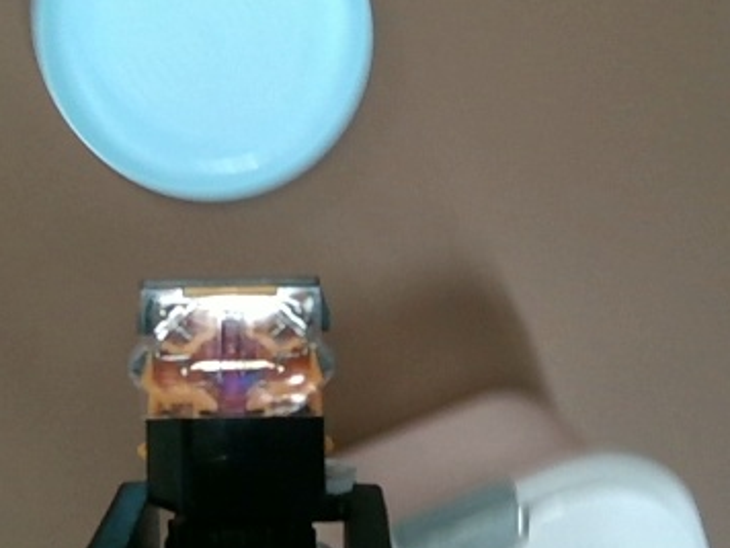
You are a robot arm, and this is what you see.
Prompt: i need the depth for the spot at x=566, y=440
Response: 0.465 m

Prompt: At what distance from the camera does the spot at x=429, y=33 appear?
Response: 0.475 m

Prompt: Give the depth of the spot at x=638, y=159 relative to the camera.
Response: 0.523 m

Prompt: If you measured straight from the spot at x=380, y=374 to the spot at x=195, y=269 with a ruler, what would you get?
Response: 0.142 m

